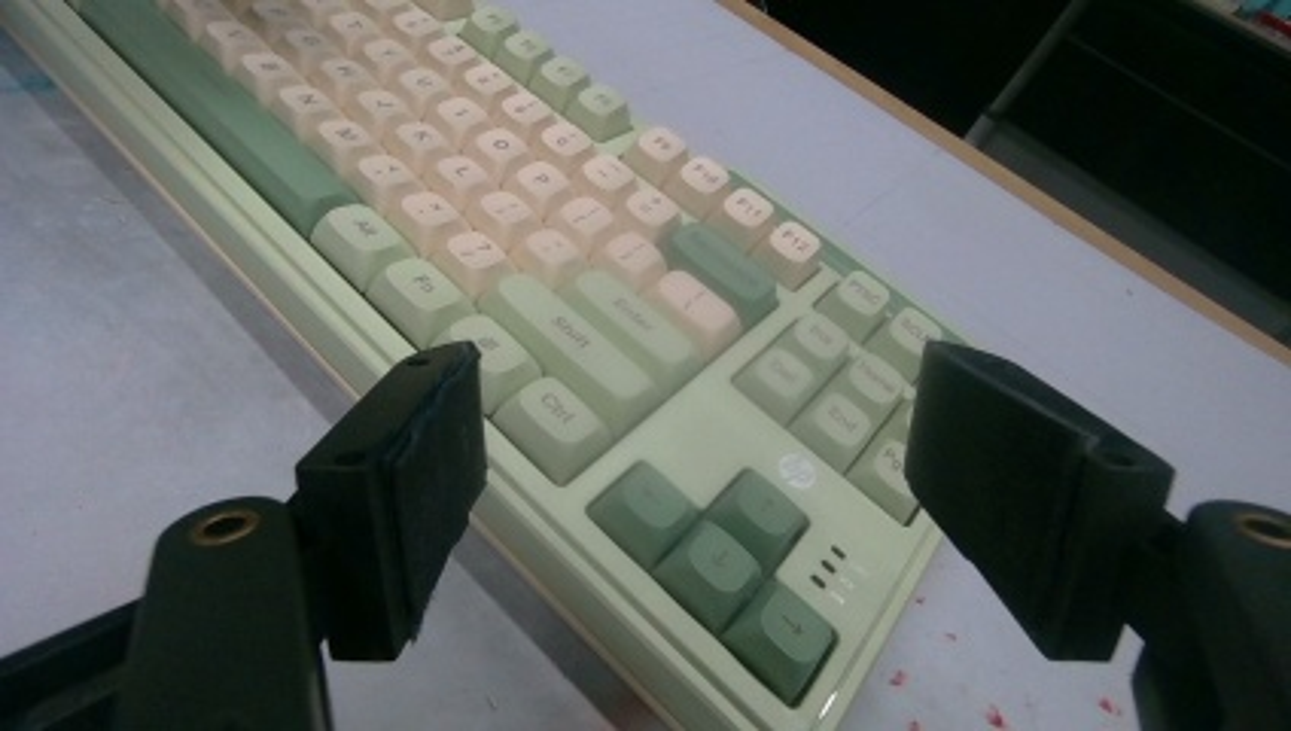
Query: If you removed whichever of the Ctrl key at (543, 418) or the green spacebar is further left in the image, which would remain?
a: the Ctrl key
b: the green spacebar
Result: a: the Ctrl key
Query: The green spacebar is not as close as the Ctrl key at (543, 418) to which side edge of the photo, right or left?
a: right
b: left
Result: a: right
